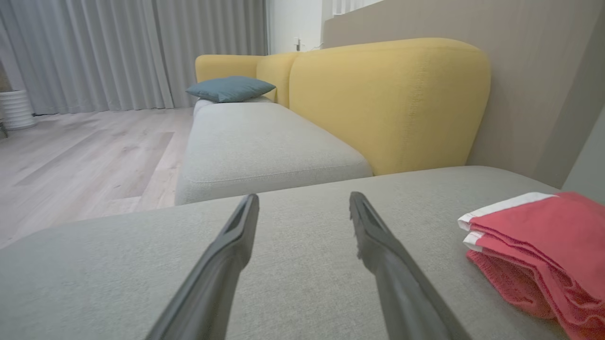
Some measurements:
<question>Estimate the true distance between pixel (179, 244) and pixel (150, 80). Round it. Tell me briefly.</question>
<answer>Looks like 363 centimeters.</answer>
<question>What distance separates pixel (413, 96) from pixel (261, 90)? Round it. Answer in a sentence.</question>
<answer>They're about 130 centimeters apart.</answer>
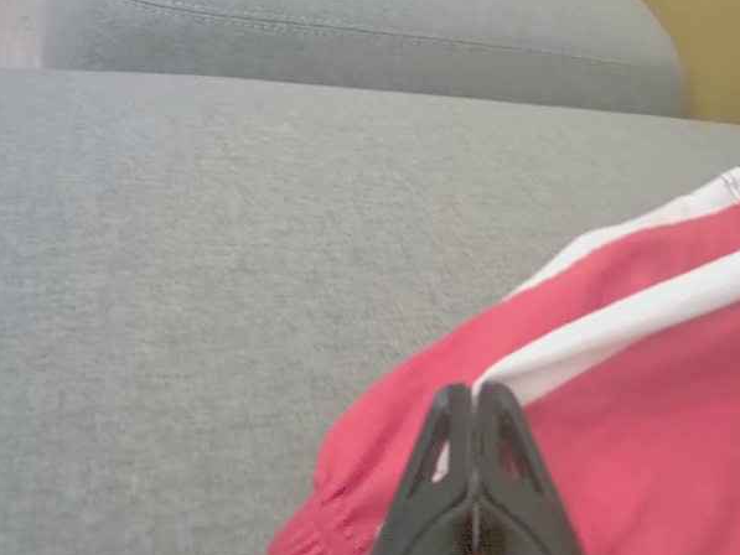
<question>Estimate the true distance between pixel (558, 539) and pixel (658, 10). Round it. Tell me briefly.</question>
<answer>Looks like 76 centimeters.</answer>
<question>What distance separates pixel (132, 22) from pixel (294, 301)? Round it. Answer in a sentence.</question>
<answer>They're about 33 centimeters apart.</answer>
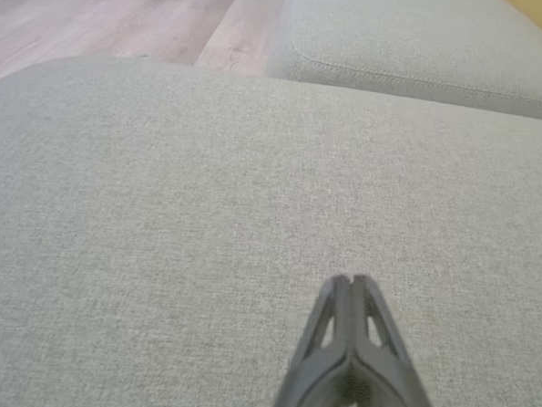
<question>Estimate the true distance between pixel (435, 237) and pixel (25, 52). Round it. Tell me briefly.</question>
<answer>Looks like 143 centimeters.</answer>
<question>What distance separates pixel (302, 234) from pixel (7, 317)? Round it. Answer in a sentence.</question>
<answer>They're about 14 centimeters apart.</answer>
